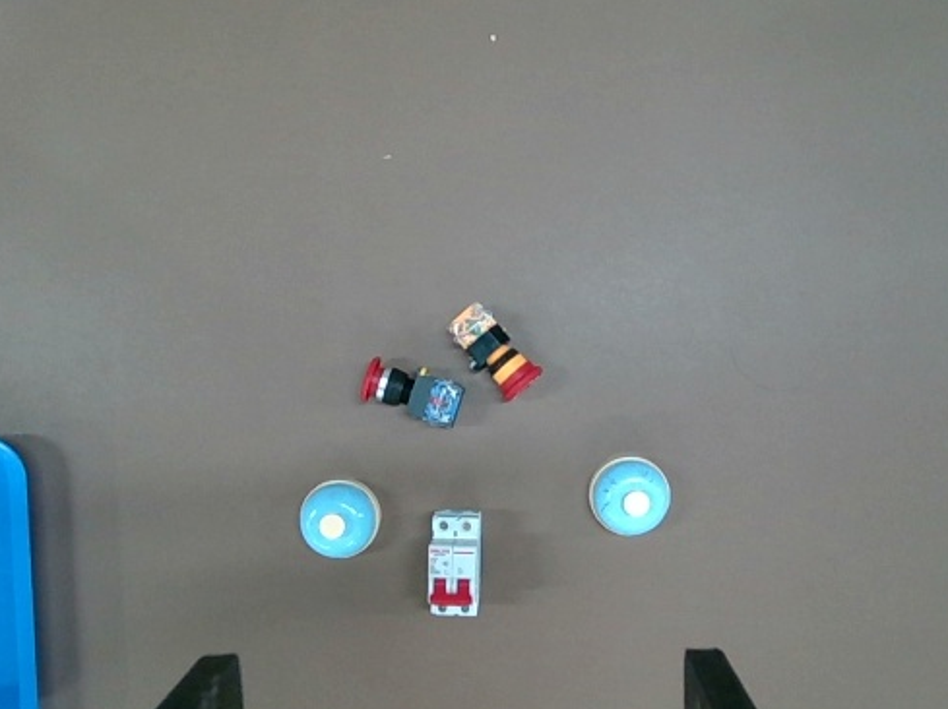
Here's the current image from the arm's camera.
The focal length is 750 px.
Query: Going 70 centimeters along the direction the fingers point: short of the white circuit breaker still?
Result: No
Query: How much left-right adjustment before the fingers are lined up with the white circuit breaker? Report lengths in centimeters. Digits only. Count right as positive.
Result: -2.8
